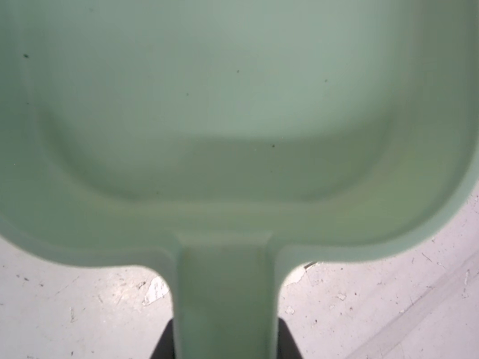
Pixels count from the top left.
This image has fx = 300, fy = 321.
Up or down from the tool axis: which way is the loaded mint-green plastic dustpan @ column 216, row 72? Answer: Up.
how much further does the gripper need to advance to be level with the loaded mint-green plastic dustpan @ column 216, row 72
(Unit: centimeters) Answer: Approx. 4.2cm.
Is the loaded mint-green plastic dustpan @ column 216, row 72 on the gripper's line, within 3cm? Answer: No.
